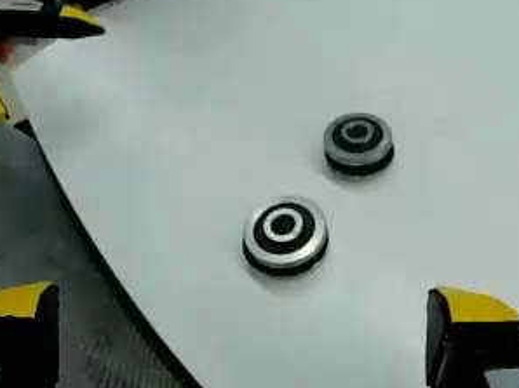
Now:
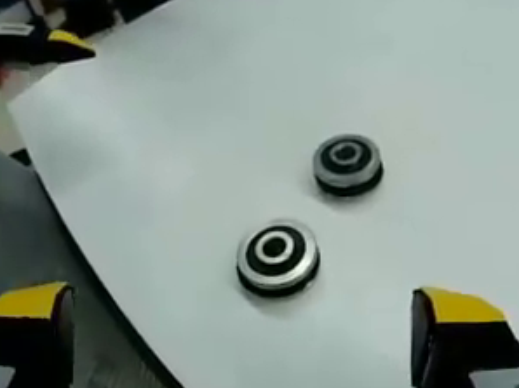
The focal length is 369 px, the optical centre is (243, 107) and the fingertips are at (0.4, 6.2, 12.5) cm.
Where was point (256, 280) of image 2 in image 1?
[263, 258]
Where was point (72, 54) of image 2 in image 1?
[82, 31]
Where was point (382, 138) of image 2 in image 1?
[393, 117]
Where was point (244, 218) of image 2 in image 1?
[250, 195]
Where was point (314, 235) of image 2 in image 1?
[323, 214]
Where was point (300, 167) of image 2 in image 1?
[309, 144]
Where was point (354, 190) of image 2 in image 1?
[364, 169]
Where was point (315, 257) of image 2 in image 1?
[324, 237]
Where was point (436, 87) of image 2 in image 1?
[448, 71]
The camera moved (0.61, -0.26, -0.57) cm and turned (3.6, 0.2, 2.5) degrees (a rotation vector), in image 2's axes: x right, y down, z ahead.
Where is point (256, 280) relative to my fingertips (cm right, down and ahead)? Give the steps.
In image 1: (263, 258)
Lens distortion: large, but it mostly cancels out here
Without the rotation = (263, 258) rotated by (-3.6, -0.2, -2.5) degrees = (270, 285)
Parallax in x = 270 - 256 = 14 px
Pixels from centre = 270 - 243 = 27 px
Depth = (focal length · move right - pixels from centre · move ahead) / parallax = (369 · 0.61 - 27 · (-0.57)) / 14 = (225.09 - (-15.39)) / 14 = 240.48 / 14 = 17.2 cm
Right of the camera ≈ 0.7 cm
Down from the camera ≈ 8.8 cm
From the fingertips = (right, down, depth) - fingertips = (0.7, 8.8, 17.2) - (0.4, 6.2, 12.5) = (0.3, 2.6, 4.7) cm
Would closing now pinch that exact spot? no
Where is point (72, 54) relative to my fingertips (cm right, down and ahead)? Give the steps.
In image 1: (82, 31)
Lens distortion: too large to triangulate
Estimated depth ≈ 29.3 cm
Right of the camera ≈ -14.8 cm
Down from the camera ≈ -4.6 cm
From the fingertips = (right, down, depth) - fingertips = (-14.8, -4.6, 29.3) - (0.4, 6.2, 12.5) = (-15.2, -10.8, 16.8) cm
Would closing now pinch that exact spot? no
